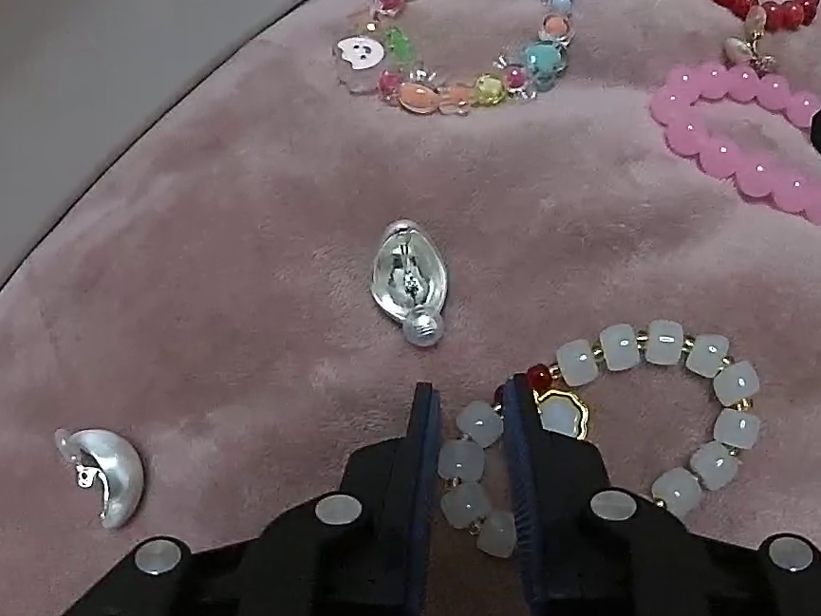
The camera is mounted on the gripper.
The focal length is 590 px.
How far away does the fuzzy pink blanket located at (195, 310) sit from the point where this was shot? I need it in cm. 14.1
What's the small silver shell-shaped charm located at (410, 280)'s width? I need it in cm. 1.9
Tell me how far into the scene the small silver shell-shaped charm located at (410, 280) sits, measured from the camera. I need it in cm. 14.0
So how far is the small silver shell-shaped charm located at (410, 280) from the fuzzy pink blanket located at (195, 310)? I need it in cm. 5.8
